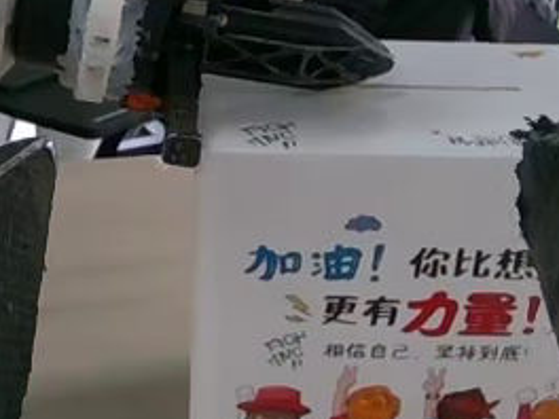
In this picture, how far from the camera is the surface at <81, 11>? Tell me briefly. Close to 254mm.
Tell me how far it is between the surface at <488, 318> and the surface at <214, 113>. Answer in a sentence. The distance is about 111mm.
Report the point-to-point distance between the white box near <397, 307> and the surface at <280, 377>. Answer in a sentence. The distance is about 48mm.
